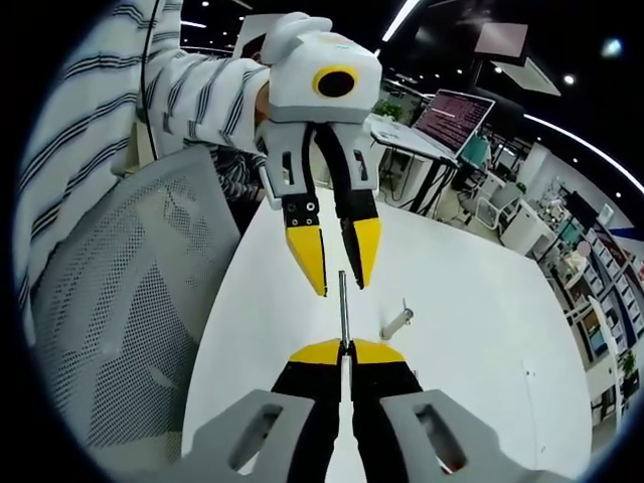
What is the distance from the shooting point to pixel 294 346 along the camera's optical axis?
22.7cm

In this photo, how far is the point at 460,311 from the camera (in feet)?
1.116

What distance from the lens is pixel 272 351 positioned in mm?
215

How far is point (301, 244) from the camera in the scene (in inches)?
5.10

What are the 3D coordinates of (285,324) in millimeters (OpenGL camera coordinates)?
(-62, -96, -245)

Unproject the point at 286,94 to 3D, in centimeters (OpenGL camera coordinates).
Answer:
(-3.1, 9.4, -10.5)

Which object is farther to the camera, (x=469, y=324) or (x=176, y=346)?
(x=469, y=324)

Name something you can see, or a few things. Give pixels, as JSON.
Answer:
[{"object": "grey mesh chair", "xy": [120, 301]}]

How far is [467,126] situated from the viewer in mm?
464

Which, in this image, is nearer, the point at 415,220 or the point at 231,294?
the point at 231,294

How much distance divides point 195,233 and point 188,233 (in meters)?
0.012

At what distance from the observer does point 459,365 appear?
0.253 metres

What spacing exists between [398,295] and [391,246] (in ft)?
0.407

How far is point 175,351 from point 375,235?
259 mm

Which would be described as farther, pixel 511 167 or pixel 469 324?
pixel 511 167

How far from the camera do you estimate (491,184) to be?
2.933 metres

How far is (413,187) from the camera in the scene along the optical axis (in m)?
1.983

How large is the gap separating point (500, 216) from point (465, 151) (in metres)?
2.117
